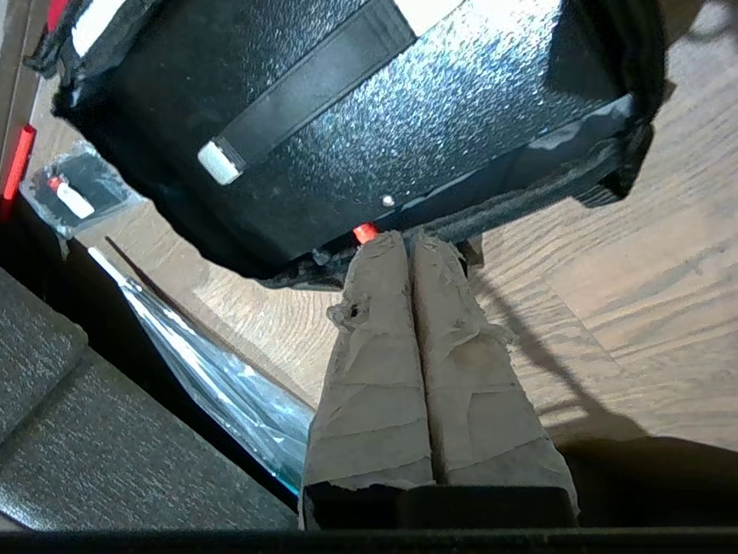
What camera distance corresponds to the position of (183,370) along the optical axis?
2.456ft

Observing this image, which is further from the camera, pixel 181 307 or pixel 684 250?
pixel 181 307

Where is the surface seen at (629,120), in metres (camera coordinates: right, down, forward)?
(0.112, -0.068, 0.214)

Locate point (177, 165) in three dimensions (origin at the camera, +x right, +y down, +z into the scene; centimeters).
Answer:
(-13.2, -7.7, 34.0)

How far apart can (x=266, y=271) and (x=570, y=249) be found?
25.3 centimetres

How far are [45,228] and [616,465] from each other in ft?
2.783

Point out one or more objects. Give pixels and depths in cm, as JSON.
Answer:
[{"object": "case", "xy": [423, 115], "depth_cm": 25.0}]

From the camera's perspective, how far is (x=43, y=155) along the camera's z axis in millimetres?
637

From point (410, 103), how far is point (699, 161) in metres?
0.227

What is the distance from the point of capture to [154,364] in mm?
768

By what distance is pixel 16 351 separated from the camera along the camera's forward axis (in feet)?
2.042

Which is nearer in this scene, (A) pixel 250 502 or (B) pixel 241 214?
(B) pixel 241 214

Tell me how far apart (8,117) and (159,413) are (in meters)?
0.433

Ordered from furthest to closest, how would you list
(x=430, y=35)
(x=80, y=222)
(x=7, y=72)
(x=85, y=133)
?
(x=80, y=222) > (x=7, y=72) > (x=85, y=133) > (x=430, y=35)

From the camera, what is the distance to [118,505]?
0.651m

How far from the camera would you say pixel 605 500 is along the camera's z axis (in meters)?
0.543

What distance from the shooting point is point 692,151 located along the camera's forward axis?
33.9cm

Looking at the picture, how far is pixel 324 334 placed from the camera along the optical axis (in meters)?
0.634
